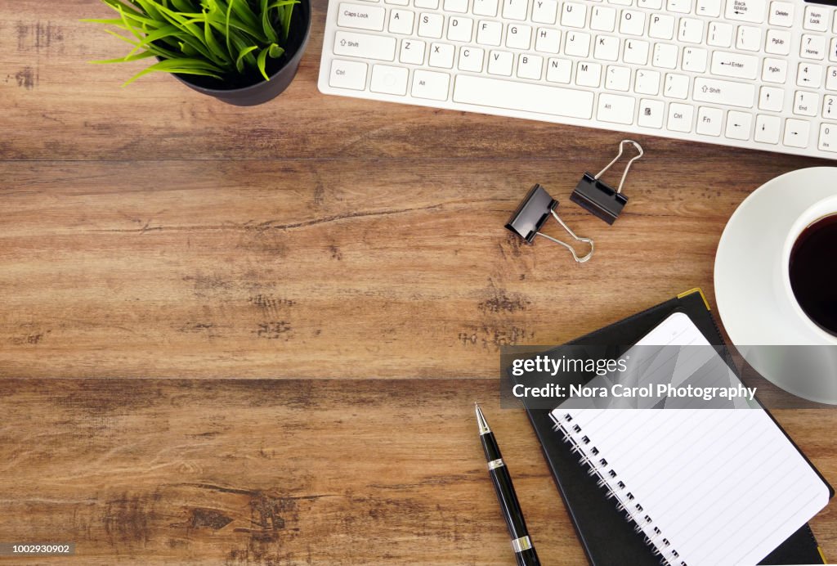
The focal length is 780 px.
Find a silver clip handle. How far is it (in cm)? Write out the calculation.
Location: (574, 237)
Edges: (550, 211), (590, 257)
Size in the image = √((590 − 550)² + (257 − 211)²) = 61 px
Actual size ≈ 4.0 cm
Depth = focal length × actual size ÷ size in the image = 780 × 4.0 ÷ 61 = 51.1 cm
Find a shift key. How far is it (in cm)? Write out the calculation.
Location: (724, 92)
Edges: (695, 87), (754, 97)
Size in the image = √((754 − 695)² + (97 − 87)²) = 60 px
Actual size ≈ 3.8 cm
Depth = focal length × actual size ÷ size in the image = 780 × 3.8 ÷ 60 = 49.4 cm
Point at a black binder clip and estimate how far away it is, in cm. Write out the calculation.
Location: (538, 217)
Edges: (520, 204), (591, 256)
Size in the image = √((591 − 520)² + (256 − 204)²) = 88 px
Actual size ≈ 5.7 cm
Depth = focal length × actual size ÷ size in the image = 780 × 5.7 ÷ 88 = 50.5 cm
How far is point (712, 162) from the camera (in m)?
0.516
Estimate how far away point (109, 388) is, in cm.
50.9
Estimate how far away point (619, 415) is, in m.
0.490
